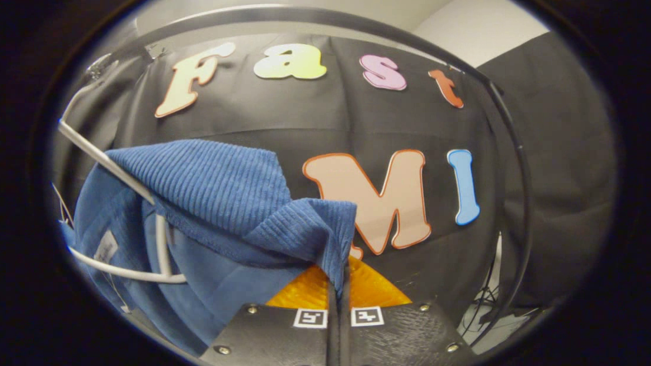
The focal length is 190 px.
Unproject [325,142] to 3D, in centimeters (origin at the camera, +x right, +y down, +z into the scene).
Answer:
(0.0, -11.2, 44.4)

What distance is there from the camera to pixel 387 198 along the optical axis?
443 mm

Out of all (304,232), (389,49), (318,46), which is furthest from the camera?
(389,49)

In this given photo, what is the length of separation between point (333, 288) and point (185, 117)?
0.562m

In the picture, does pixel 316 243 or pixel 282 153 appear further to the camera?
pixel 282 153

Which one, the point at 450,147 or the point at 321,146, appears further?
the point at 450,147

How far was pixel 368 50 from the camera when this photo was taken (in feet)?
2.071

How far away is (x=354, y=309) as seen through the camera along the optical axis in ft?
0.229

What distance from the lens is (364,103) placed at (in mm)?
515

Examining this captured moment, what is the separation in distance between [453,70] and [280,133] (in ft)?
3.997

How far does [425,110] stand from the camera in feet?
1.894

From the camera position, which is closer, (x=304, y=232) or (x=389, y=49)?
(x=304, y=232)

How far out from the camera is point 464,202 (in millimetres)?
512

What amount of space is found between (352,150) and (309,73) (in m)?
0.342

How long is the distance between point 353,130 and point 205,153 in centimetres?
39.5

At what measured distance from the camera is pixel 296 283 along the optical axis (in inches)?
3.98

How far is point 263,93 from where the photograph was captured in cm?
45.9

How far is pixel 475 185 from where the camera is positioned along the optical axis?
546 millimetres

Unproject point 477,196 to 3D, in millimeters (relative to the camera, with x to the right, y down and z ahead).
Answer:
(573, 65, 540)

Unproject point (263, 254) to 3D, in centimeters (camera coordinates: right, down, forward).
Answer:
(-5.6, 7.2, 15.1)

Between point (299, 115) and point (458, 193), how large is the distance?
22.25 inches

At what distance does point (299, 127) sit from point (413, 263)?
508mm

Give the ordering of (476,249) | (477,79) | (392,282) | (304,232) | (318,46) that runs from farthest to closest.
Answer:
(318,46) > (476,249) > (392,282) > (477,79) > (304,232)
